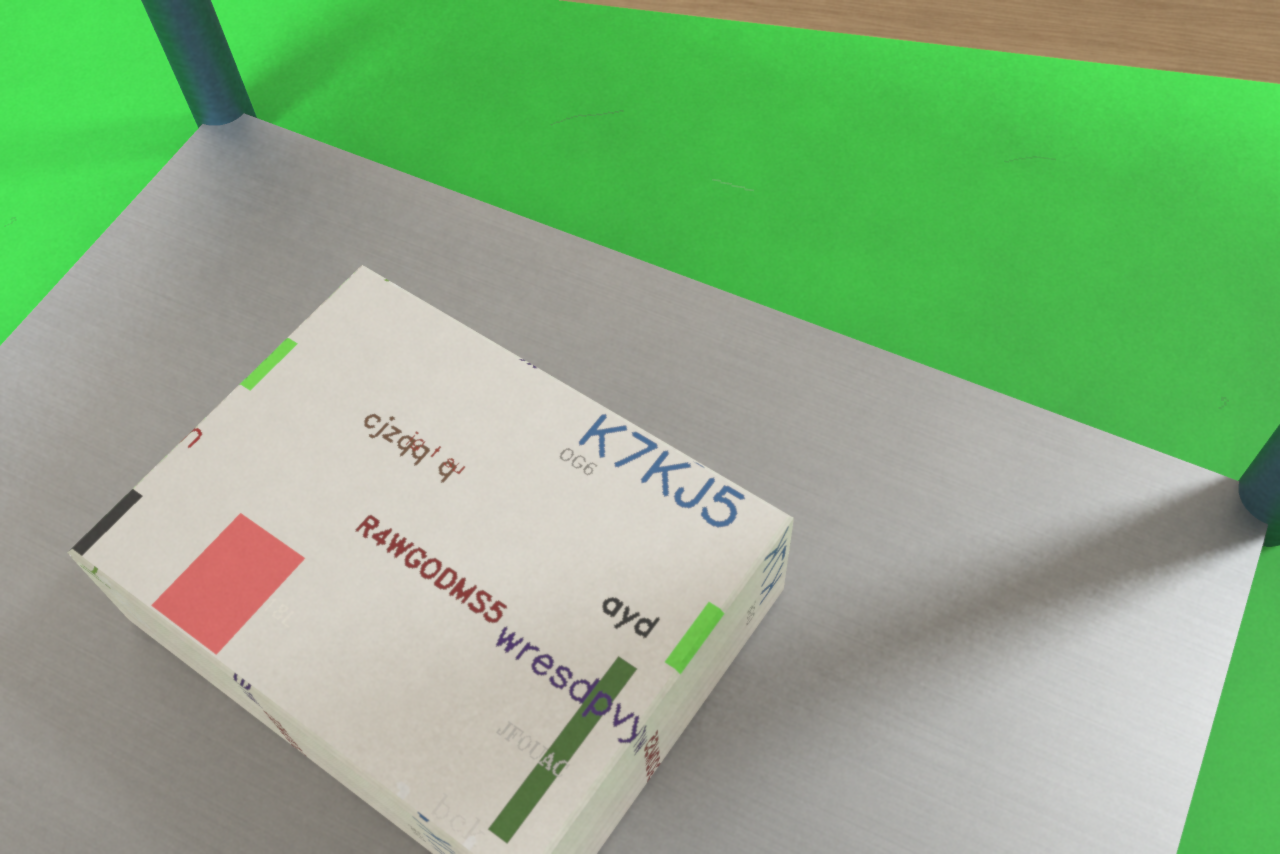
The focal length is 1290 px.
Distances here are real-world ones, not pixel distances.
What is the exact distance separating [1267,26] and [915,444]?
1209mm

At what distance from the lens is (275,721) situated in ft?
0.623

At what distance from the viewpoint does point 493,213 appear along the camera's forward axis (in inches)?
10.24

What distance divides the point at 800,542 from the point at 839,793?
0.140ft

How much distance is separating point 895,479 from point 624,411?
50 millimetres

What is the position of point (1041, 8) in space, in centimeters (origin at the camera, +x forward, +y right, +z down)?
(125.8, 39.1, -40.7)

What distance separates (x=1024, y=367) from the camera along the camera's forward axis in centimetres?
24.5

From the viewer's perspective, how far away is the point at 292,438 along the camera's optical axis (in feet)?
0.662

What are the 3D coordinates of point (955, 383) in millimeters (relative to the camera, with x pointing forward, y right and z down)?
(235, 57, -8)

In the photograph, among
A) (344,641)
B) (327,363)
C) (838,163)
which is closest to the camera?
(344,641)

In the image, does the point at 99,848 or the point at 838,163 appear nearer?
the point at 99,848

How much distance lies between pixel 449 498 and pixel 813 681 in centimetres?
6.5

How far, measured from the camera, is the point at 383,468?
0.198 m

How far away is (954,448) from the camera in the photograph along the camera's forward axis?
0.228 m

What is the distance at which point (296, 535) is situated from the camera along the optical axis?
7.59 inches

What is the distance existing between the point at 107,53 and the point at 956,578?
8.86 inches

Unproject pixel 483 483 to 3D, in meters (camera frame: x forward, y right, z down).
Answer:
(0.196, -0.024, 0.009)

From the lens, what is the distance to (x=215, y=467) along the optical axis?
0.199 meters

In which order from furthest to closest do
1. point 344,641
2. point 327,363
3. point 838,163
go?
point 838,163
point 327,363
point 344,641

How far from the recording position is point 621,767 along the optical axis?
17.8cm

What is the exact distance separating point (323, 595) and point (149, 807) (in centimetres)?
4.7
